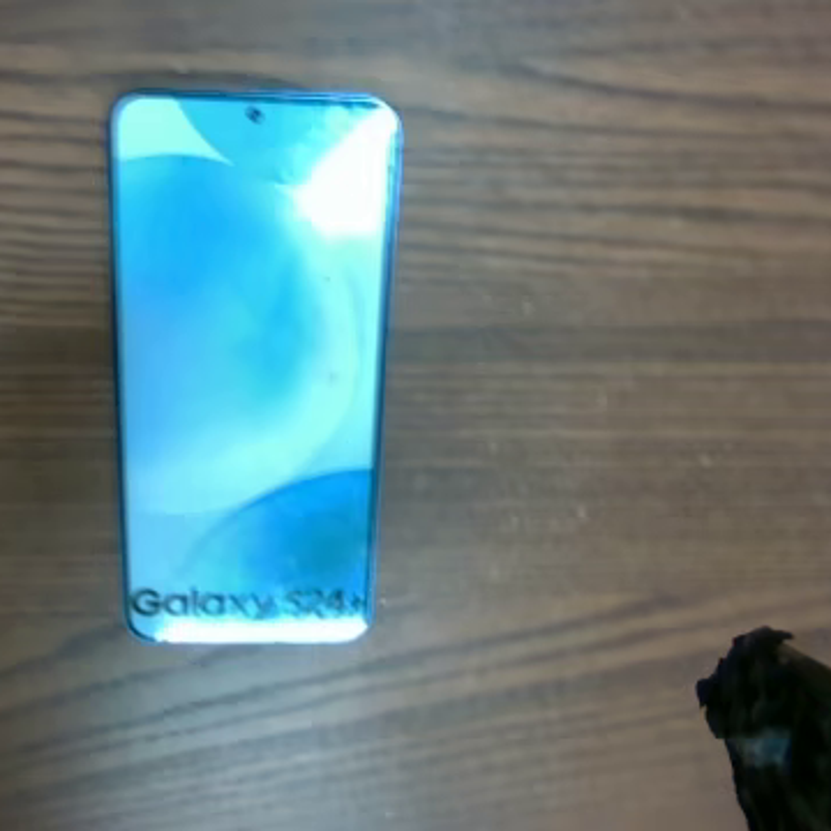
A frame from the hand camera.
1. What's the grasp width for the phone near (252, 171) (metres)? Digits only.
0.074
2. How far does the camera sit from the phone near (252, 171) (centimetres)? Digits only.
19.4
